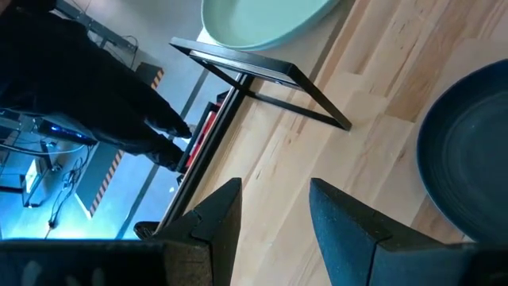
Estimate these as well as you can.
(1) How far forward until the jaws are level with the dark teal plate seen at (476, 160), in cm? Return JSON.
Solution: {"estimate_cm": 14.8}
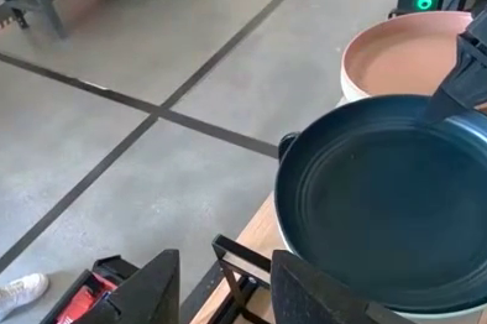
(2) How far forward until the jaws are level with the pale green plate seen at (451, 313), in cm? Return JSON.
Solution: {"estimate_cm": 12.8}
